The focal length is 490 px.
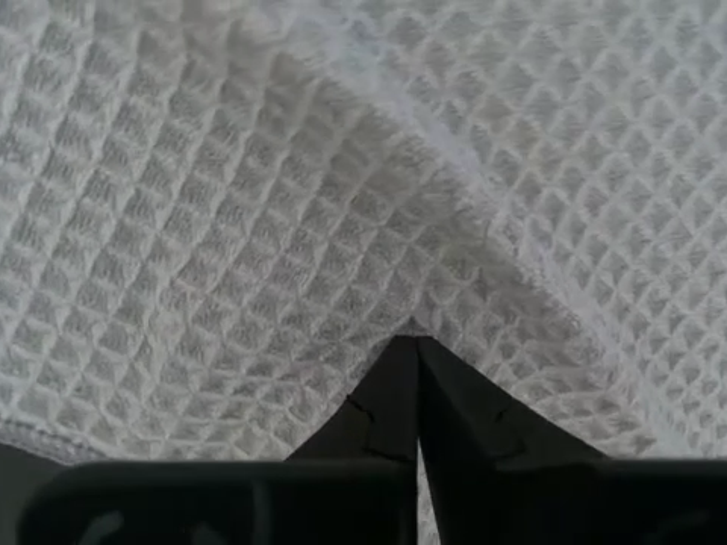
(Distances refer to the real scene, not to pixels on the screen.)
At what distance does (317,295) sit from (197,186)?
33mm

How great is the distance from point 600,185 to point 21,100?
11.7cm

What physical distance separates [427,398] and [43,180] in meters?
0.08

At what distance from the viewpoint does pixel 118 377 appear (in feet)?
0.35

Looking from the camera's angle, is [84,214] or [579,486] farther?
[84,214]

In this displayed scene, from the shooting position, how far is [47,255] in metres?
0.10

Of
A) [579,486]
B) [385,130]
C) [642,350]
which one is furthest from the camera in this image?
[642,350]

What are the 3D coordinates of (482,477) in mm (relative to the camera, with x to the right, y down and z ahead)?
(15, 26, 60)

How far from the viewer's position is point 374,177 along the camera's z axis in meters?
0.10

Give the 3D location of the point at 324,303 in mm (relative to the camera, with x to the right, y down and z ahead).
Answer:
(-8, 7, 107)

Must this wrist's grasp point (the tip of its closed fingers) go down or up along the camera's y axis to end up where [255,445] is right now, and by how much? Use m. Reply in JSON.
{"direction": "down", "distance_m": 0.021}

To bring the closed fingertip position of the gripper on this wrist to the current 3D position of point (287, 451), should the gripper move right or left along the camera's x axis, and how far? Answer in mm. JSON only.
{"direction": "left", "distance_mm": 30}

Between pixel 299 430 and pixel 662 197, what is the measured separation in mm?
100

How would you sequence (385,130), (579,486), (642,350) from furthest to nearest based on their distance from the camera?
(642,350), (385,130), (579,486)

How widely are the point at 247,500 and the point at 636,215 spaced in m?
0.11

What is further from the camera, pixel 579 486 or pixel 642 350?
pixel 642 350

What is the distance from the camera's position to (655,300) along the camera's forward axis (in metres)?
0.12

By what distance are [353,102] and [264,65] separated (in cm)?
1.8

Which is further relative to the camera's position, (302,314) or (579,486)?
(302,314)

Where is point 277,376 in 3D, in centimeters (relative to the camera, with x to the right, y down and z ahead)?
(-1.9, 2.4, 11.2)

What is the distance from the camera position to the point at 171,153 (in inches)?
3.76

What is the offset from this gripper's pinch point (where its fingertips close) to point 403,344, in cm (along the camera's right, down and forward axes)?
(-0.4, -0.6, -1.0)

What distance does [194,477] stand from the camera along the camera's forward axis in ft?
0.11

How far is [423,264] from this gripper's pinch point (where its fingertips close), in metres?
0.02

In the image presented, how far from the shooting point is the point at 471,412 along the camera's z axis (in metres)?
0.07

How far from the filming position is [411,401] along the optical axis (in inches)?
2.92

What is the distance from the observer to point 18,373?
0.10 m
